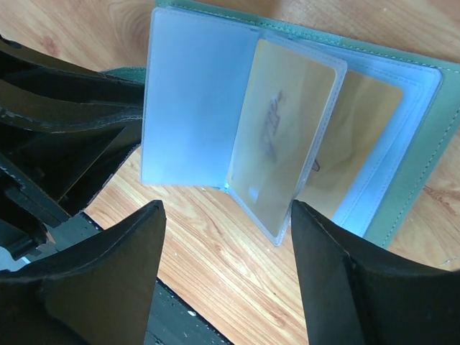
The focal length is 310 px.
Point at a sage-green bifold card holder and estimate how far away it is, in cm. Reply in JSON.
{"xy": [305, 114], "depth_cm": 13.2}
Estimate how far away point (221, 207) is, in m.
0.211
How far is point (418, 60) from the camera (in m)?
0.135
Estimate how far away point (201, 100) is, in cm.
15.9
